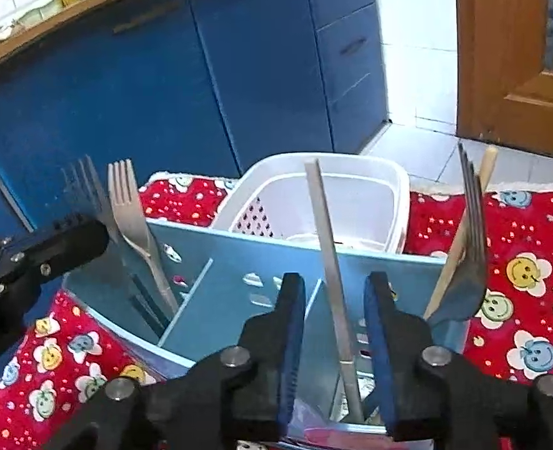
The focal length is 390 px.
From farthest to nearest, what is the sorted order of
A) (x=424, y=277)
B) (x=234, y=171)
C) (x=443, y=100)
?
(x=443, y=100), (x=234, y=171), (x=424, y=277)

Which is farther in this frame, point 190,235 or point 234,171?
point 234,171

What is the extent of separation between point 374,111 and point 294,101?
1.655 ft

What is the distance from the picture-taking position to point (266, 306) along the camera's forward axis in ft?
0.71

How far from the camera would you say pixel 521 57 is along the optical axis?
0.94 metres

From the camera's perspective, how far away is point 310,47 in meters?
0.97

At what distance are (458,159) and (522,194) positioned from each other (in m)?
1.04

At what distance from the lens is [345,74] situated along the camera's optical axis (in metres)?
1.14

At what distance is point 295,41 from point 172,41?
0.39 m

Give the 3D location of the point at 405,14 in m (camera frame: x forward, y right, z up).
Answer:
(1.126, 0.430, 0.727)

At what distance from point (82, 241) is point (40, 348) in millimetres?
250

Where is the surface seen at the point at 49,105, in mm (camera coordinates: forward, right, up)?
(518, -373, 177)

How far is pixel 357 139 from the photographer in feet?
4.37

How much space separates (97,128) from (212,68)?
0.929ft

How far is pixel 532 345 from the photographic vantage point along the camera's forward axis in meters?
0.22

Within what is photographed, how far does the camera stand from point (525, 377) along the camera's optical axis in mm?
209

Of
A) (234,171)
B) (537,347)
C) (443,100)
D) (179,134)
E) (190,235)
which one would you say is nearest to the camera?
(190,235)

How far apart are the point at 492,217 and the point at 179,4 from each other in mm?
650

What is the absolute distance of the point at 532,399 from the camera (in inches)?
2.40

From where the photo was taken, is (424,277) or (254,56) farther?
(254,56)

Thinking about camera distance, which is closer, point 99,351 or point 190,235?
point 190,235

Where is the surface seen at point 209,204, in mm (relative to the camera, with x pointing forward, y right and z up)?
(423, -75, 21)

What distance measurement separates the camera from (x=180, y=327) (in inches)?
7.13
